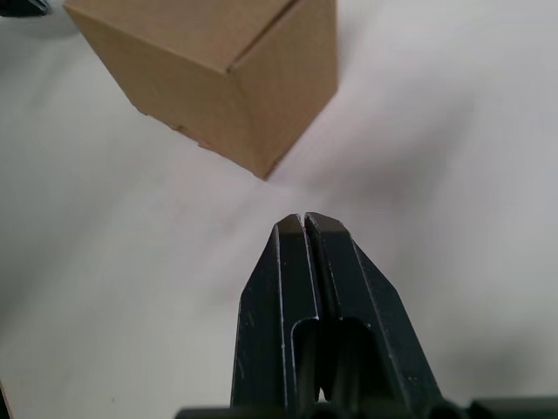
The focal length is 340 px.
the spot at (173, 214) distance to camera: 15.9 centimeters
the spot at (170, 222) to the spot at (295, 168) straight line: 6.3 centimeters
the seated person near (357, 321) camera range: Seated person not found
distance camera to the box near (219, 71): 10.8 centimeters
